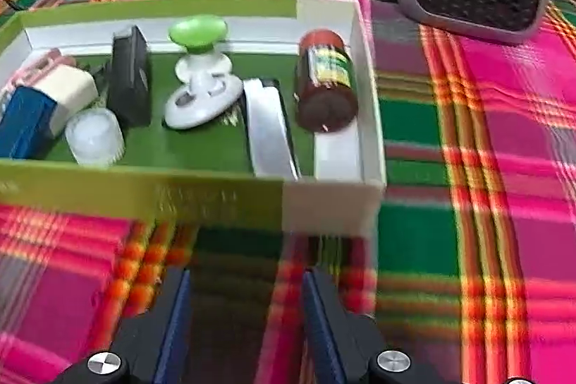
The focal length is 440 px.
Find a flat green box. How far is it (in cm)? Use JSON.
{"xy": [106, 192], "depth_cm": 17.3}
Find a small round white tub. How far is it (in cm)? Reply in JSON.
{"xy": [95, 135], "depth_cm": 19.9}
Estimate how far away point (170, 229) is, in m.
0.184
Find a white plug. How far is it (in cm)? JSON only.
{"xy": [67, 93], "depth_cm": 22.3}
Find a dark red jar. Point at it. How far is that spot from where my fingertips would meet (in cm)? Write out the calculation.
Where the fingertips would meet: at (246, 290), depth ≈ 12.9 cm
Dark red jar: at (326, 82), depth ≈ 19.3 cm
Ahead = object depth - fingertip depth = 19.3 - 12.9 = 6.4 cm
Right of the fingertips ≈ 3.7 cm
Down from the fingertips ≈ -7.7 cm
Distance = √(ahead² + right² + down²) = √(6.4² + 3.7² + (-7.7)²) = 10.7 cm
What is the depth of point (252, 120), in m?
0.213
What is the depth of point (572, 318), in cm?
13.7
